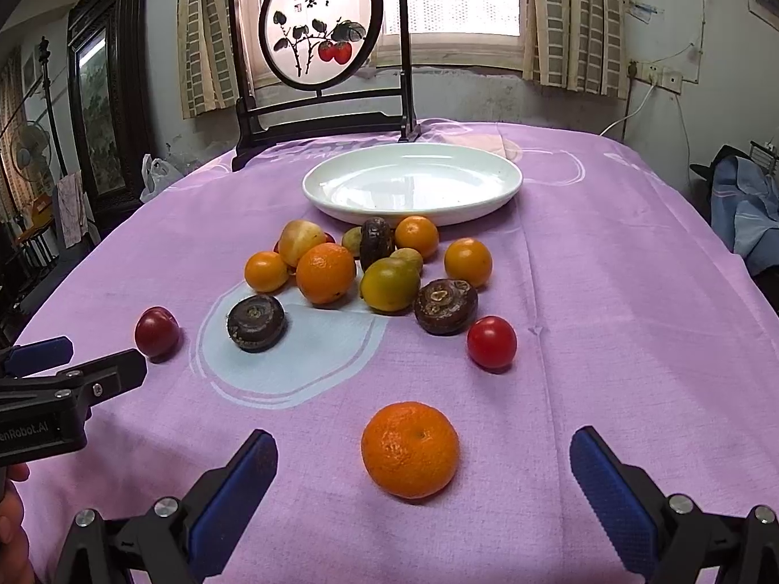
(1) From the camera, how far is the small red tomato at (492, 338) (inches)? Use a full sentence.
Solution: Looking through the camera, the small red tomato at (492, 338) is about 7.7in away.
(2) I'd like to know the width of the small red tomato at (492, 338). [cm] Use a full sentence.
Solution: In reality, the small red tomato at (492, 338) is 2.9cm wide.
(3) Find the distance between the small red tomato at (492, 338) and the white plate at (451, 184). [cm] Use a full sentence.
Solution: Measured point to point, the small red tomato at (492, 338) and the white plate at (451, 184) are 28.2cm apart.
